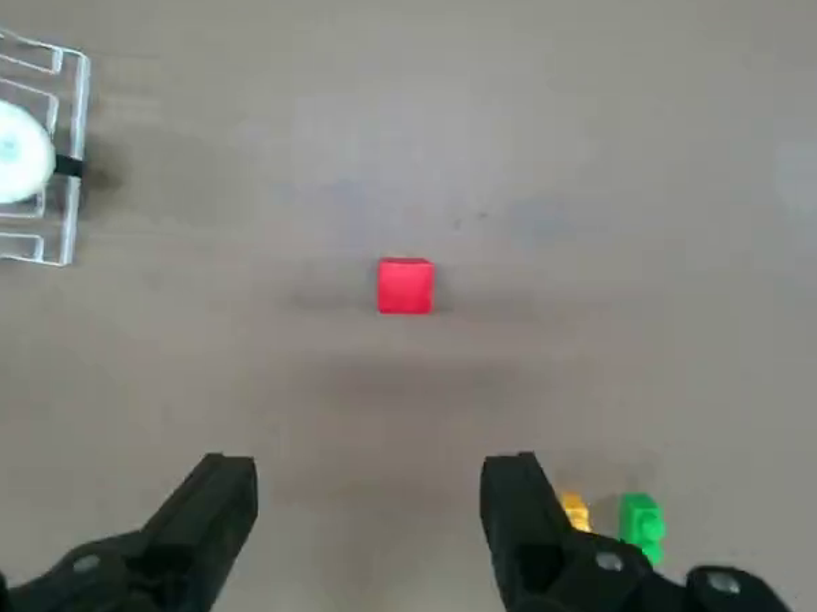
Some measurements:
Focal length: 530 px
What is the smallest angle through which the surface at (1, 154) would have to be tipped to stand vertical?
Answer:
61 deg.
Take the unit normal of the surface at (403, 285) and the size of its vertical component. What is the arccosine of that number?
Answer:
1 deg.
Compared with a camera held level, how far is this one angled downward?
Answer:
81 deg.
